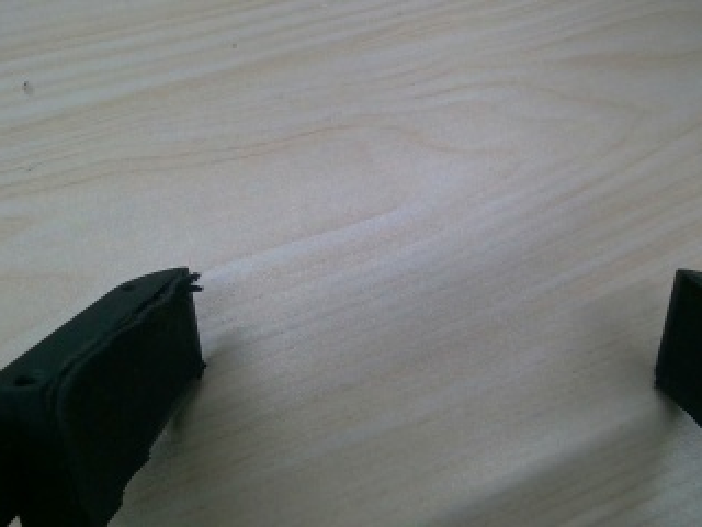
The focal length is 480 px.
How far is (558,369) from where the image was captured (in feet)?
0.31

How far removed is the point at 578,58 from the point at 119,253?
0.13 m

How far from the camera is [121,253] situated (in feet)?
0.37

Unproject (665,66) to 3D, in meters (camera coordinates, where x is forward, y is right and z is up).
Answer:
(0.127, 0.089, 0.056)

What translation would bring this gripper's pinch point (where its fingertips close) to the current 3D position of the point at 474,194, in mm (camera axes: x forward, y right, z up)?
(1, 11, 24)

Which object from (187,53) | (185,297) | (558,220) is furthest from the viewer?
(187,53)

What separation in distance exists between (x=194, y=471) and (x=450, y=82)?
112mm

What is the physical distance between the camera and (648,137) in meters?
0.12

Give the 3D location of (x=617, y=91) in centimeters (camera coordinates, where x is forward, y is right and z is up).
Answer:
(12.5, 7.3, 4.7)

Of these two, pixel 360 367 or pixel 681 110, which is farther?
pixel 681 110

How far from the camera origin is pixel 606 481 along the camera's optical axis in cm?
8.5

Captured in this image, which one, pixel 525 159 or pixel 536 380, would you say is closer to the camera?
pixel 536 380

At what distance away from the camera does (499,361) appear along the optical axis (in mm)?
96

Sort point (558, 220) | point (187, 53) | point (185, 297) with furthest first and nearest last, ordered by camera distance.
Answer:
1. point (187, 53)
2. point (558, 220)
3. point (185, 297)

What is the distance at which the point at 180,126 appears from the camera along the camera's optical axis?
12.9 cm

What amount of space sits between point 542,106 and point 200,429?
0.11 metres

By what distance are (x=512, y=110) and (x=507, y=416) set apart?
0.08 m

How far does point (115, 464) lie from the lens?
0.07 meters

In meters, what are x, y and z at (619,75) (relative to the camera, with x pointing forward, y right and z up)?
(0.127, 0.075, 0.053)

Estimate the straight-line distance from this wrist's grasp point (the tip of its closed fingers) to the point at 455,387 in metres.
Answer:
0.03

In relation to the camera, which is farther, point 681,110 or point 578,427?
point 681,110

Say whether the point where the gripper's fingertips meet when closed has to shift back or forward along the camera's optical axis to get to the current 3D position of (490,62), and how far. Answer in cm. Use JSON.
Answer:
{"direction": "forward", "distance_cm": 2.0}

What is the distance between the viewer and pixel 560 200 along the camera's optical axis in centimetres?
11.1

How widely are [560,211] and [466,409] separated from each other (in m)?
0.05

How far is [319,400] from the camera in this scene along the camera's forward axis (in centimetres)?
9.6

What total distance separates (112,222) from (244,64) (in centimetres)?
5.7

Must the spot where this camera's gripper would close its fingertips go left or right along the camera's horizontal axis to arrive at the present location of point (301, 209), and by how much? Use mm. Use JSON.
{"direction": "left", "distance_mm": 30}
